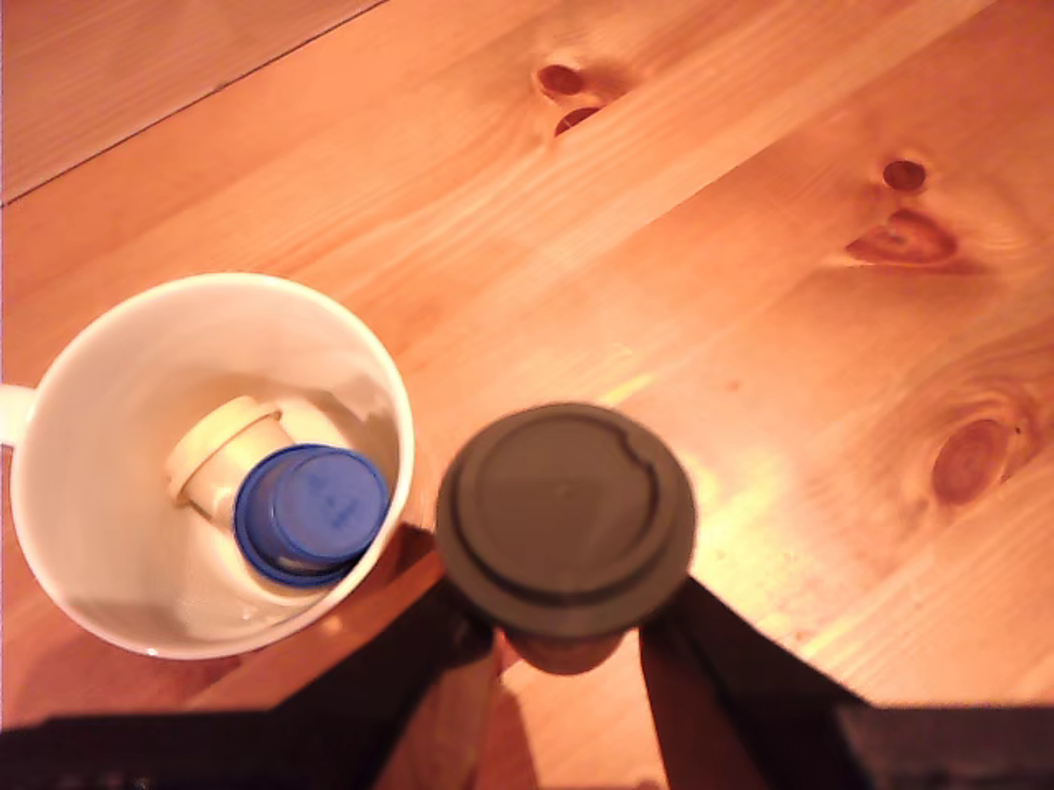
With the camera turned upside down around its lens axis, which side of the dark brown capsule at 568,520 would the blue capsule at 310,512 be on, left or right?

Right

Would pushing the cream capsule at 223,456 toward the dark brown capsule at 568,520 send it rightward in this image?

Yes

